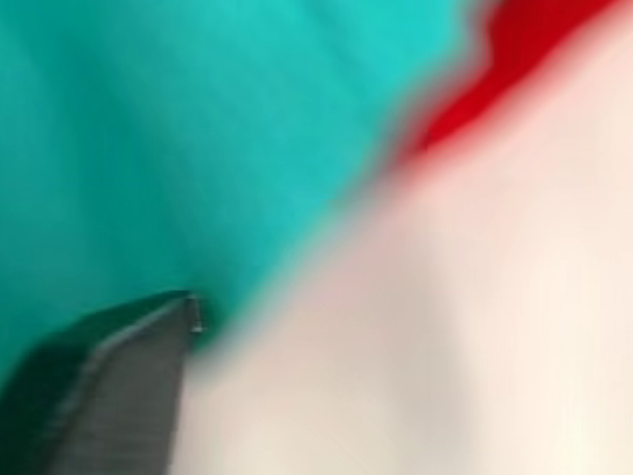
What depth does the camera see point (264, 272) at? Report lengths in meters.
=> 0.100 m
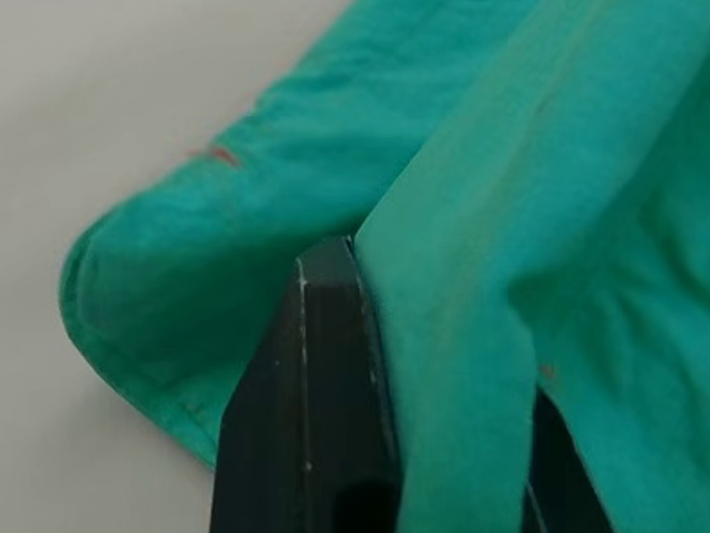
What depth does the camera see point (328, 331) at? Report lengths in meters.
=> 0.066 m
